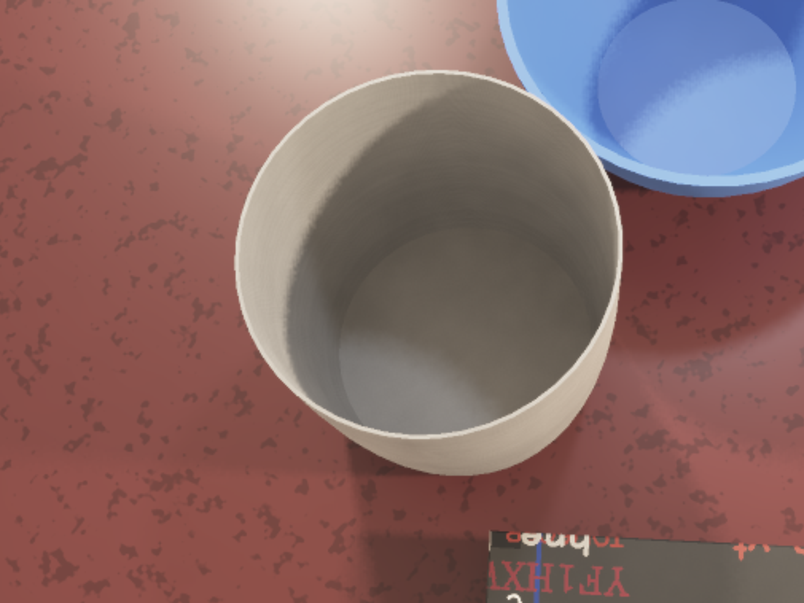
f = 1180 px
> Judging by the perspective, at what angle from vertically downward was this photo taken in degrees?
Around 20°
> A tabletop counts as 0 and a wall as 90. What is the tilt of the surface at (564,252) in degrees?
Around 82°
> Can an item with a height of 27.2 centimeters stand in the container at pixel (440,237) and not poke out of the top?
Nope
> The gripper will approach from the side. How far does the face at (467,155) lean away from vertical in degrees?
Around 3°
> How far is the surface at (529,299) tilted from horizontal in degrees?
Around 0°
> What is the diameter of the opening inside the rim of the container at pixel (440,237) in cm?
Around 13.7 centimeters
